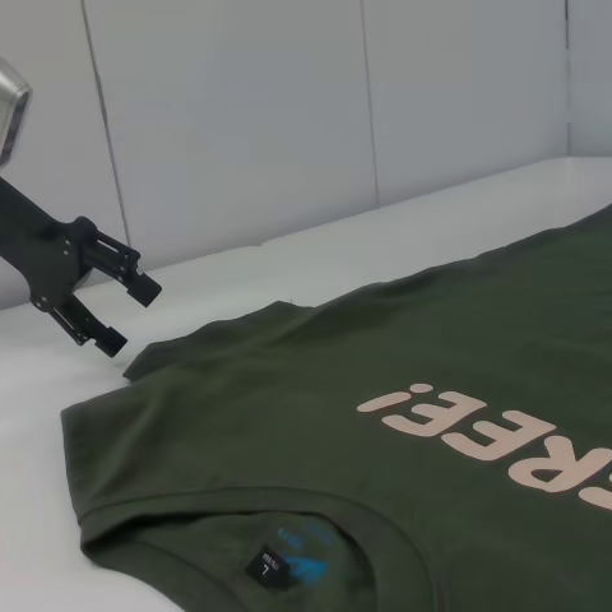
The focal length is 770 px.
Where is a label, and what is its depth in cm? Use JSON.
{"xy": [268, 568], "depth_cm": 31.4}
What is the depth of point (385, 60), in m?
1.068
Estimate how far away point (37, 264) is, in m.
0.552
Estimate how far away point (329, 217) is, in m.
1.071
